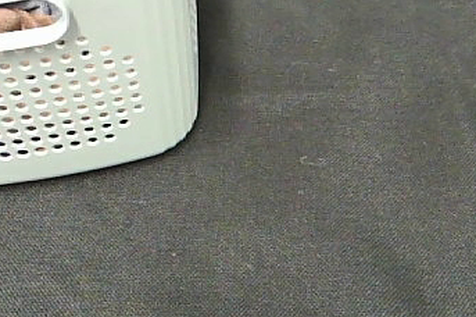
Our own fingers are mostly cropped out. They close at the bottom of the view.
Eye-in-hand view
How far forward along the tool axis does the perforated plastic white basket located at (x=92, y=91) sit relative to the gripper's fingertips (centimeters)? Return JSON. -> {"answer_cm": 26.7}
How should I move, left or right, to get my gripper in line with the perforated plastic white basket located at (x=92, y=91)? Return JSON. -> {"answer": "left"}
